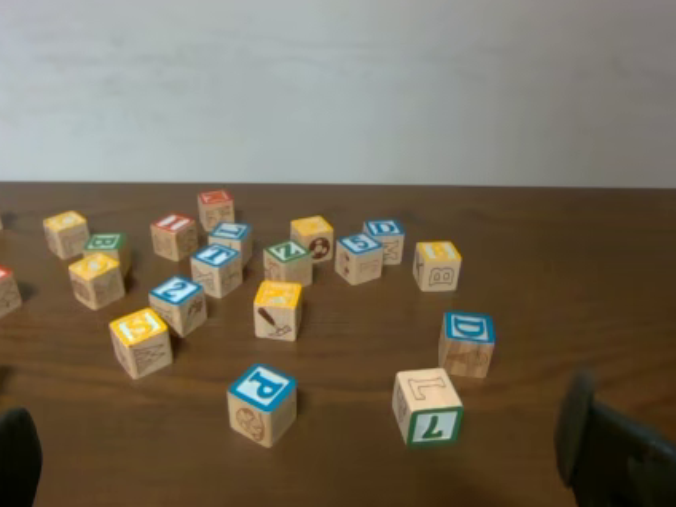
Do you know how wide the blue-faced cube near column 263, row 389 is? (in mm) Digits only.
42
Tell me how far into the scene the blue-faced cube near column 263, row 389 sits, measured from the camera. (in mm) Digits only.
290
